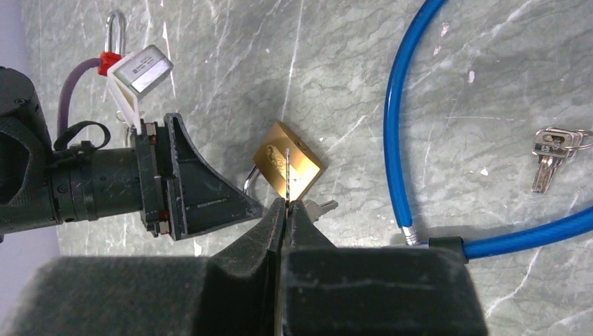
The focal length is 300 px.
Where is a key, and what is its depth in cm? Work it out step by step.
Pixel: (554, 138)
Edge pixels: (547, 188), (561, 129)
Size in pixels = sqrt((561 - 547)**2 + (188 - 129)**2) = 61 px
Physical size ~ 3.8 cm
Depth = focal length * physical size / size in pixels = 300 * 3.8 / 61 = 18.7 cm
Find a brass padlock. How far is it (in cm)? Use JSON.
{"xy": [308, 168], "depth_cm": 27.6}
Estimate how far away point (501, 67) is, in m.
0.202
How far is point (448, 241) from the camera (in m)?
0.217
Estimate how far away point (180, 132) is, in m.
0.246
